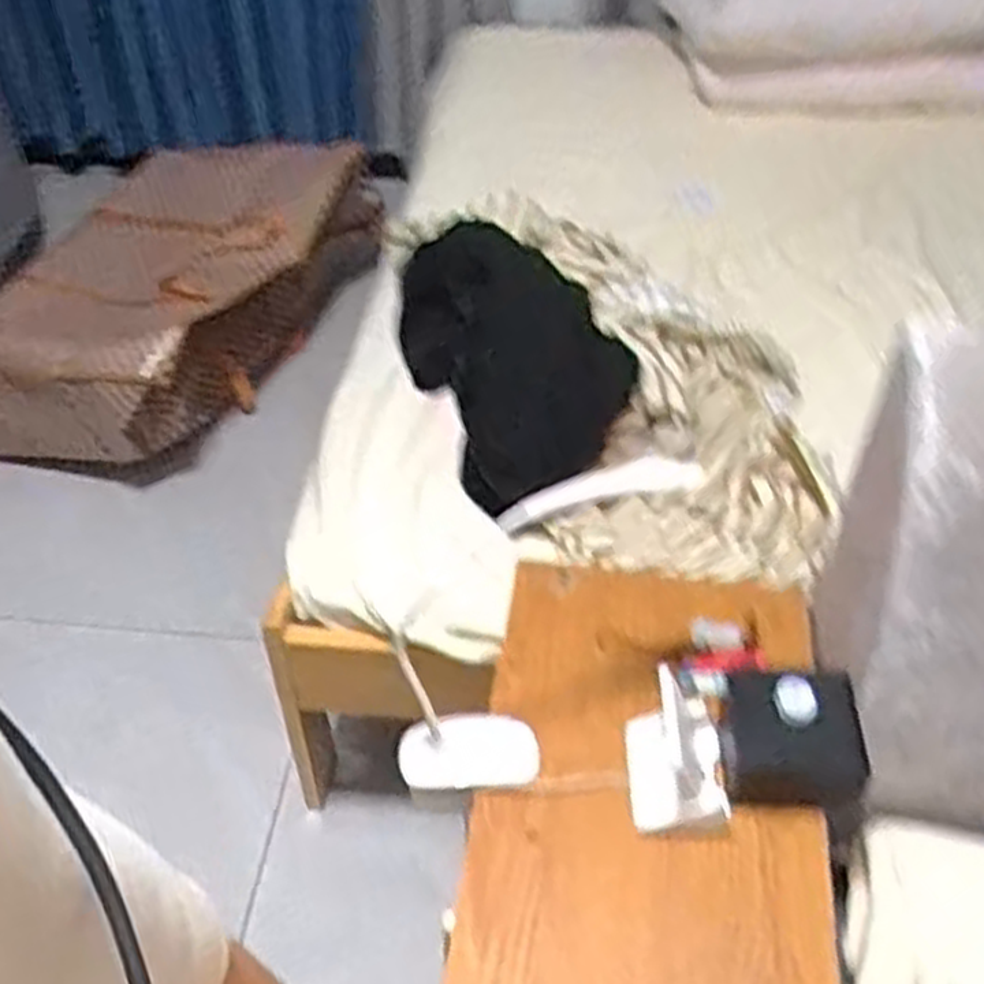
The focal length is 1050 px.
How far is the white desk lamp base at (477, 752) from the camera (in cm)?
93.9
